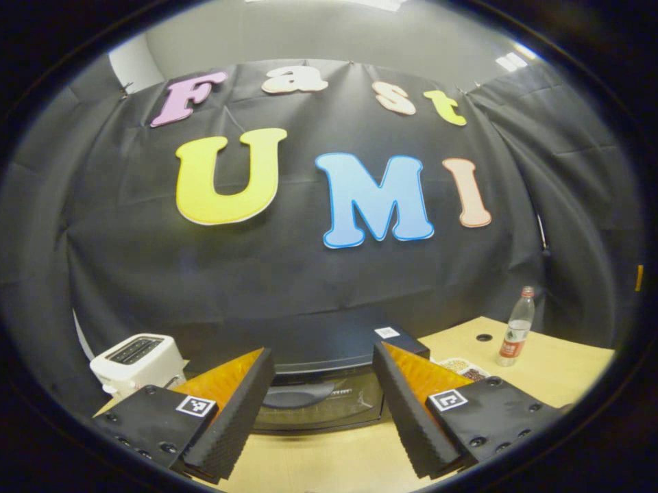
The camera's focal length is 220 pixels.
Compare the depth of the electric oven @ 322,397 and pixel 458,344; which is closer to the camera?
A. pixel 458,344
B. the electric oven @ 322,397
B
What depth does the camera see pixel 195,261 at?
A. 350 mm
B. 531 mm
B
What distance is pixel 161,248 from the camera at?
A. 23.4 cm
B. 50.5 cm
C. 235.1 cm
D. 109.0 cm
B
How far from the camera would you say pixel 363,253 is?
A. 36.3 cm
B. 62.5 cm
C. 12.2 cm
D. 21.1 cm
B
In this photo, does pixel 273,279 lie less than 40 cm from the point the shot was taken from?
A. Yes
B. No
B
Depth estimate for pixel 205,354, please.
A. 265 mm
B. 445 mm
A
